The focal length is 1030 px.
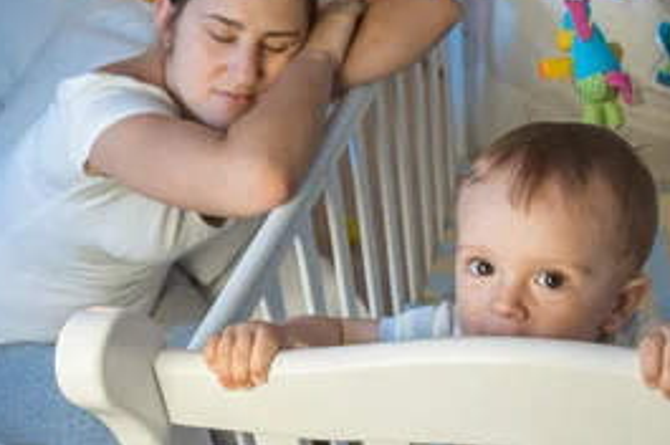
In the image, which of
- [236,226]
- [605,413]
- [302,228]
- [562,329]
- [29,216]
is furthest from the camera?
[236,226]

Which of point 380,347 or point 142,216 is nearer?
point 380,347

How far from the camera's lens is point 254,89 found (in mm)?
1147

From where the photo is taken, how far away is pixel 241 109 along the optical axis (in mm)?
1149

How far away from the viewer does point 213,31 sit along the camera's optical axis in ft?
3.71

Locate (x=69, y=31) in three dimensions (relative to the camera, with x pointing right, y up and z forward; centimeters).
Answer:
(-52, 37, 213)

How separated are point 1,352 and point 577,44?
83 cm

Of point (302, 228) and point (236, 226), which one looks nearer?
point (302, 228)

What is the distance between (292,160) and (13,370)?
0.57 m

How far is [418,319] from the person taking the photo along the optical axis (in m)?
0.98

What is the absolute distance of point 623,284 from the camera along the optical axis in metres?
0.90

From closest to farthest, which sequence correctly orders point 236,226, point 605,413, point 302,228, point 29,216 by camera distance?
point 605,413
point 302,228
point 29,216
point 236,226

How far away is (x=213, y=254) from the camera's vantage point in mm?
1526

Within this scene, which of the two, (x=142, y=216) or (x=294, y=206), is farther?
(x=142, y=216)

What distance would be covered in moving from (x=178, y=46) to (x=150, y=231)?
0.21 m

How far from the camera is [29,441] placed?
4.45ft

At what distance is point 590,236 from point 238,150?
13.4 inches

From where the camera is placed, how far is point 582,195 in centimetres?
85

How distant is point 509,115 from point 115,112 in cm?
84

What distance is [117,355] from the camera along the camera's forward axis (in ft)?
2.24

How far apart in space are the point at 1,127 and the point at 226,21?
3.37ft

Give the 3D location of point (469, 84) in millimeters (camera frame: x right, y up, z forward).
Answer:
(240, 245, 1832)

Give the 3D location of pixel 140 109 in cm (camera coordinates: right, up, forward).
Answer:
(-20, 11, 110)
